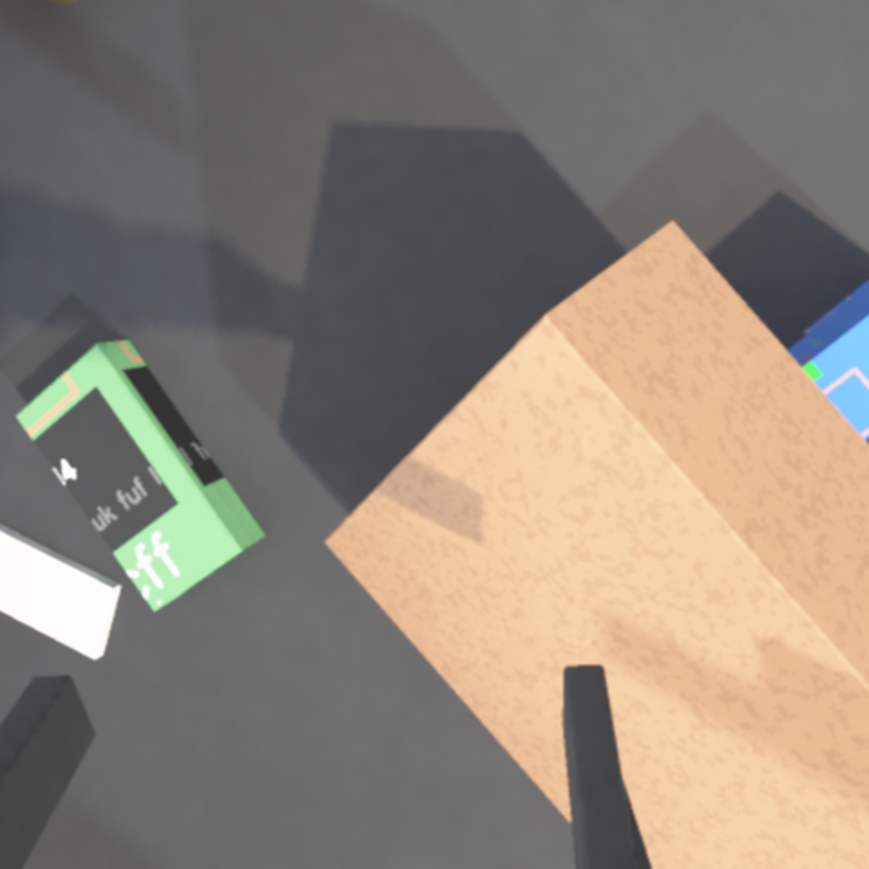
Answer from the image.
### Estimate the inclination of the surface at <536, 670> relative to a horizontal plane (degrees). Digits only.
31

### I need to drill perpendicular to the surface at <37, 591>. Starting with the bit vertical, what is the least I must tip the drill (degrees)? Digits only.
0

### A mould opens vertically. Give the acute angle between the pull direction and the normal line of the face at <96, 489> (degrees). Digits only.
0

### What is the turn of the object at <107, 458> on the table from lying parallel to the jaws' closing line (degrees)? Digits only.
56

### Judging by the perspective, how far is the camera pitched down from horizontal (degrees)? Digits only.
69

